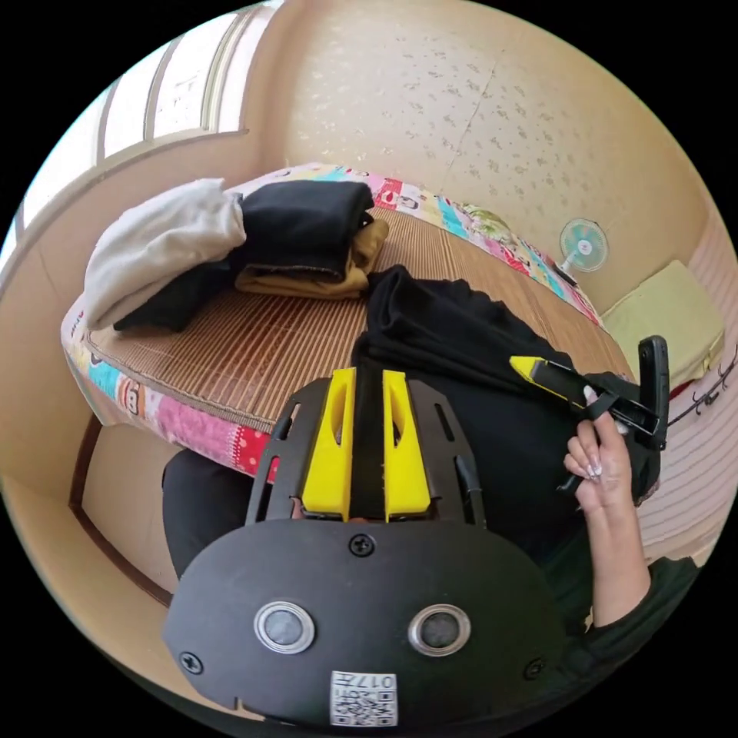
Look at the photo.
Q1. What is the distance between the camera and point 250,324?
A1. 0.285 meters.

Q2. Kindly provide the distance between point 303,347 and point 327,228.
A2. 0.173 meters.

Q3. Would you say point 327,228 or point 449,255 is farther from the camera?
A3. Point 449,255.

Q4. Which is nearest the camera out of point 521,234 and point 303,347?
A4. Point 303,347.

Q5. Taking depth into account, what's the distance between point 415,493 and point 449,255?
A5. 0.691 meters.

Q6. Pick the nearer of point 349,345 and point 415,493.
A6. Point 415,493.

